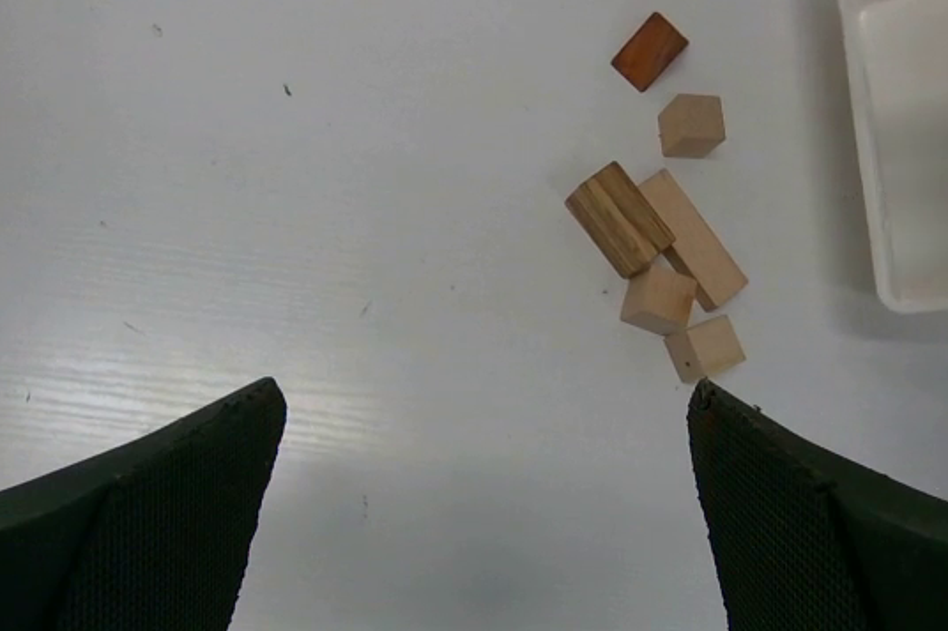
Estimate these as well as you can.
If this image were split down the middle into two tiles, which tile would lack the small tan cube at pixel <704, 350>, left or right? left
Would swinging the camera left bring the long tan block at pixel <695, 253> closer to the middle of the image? no
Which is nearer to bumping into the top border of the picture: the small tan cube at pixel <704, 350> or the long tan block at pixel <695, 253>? the long tan block
